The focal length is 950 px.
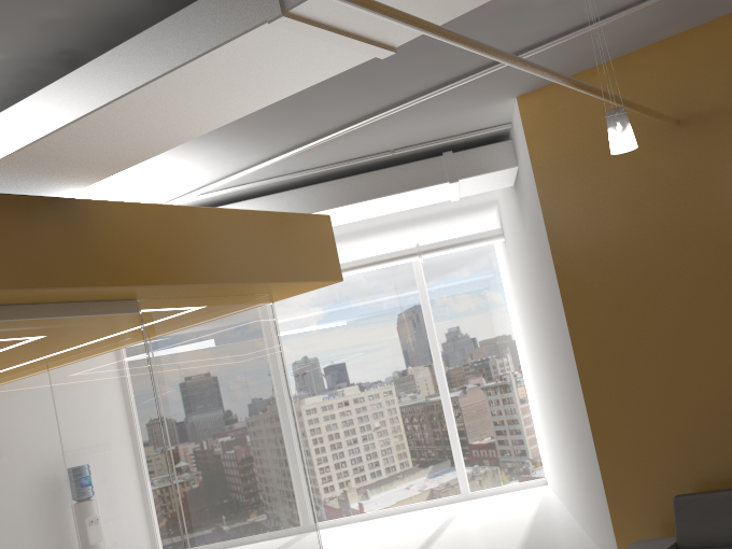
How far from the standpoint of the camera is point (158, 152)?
6.75 m

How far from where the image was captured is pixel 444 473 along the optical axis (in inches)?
651

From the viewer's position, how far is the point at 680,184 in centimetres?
806

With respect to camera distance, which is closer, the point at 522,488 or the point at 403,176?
the point at 403,176

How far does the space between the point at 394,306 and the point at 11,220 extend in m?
10.7

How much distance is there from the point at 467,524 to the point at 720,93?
308 inches

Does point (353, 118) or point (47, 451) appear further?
point (353, 118)

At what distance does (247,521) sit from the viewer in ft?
28.0

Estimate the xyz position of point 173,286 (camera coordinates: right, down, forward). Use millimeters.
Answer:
(-1590, 104, 7911)

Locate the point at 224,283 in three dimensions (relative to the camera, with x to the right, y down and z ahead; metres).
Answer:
(-1.24, 0.08, 8.35)

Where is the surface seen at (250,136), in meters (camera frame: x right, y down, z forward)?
(-1.01, -1.20, 8.41)

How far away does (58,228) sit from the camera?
7.08m

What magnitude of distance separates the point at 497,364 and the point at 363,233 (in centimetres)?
398

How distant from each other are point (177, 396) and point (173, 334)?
557 millimetres

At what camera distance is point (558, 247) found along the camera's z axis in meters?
8.70

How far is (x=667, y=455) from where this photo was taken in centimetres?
813

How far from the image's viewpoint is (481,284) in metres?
16.8

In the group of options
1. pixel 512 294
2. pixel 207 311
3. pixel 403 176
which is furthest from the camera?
pixel 512 294

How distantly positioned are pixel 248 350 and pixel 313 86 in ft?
9.22

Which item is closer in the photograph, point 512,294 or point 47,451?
point 47,451

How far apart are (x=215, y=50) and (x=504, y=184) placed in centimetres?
615

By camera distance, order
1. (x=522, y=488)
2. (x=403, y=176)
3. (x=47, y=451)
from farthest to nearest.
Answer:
(x=522, y=488)
(x=403, y=176)
(x=47, y=451)

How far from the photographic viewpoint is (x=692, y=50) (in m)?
8.00
